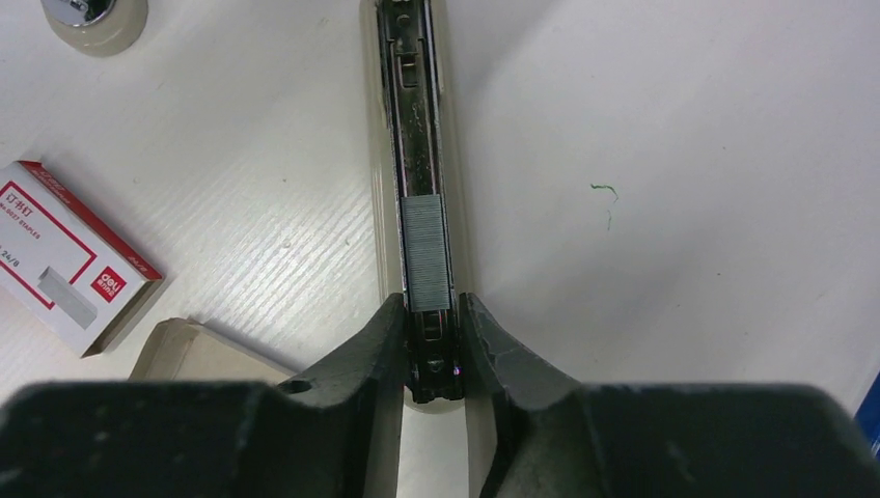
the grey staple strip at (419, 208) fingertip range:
1.3in
